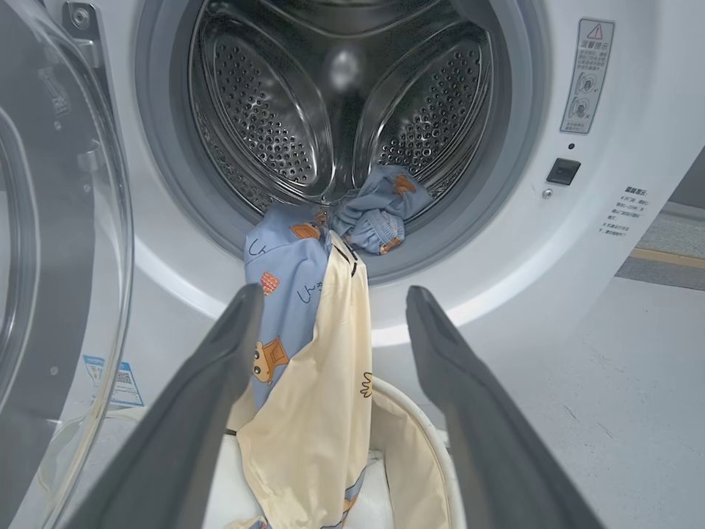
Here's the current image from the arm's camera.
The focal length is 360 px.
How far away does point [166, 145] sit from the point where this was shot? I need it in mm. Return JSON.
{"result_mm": 309}
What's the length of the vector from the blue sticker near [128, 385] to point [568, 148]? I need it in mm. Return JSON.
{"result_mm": 587}
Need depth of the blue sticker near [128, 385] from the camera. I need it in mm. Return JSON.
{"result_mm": 478}
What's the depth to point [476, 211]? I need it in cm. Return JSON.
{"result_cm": 34.1}
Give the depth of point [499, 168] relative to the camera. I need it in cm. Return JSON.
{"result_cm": 31.6}
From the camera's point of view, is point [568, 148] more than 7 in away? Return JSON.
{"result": true}
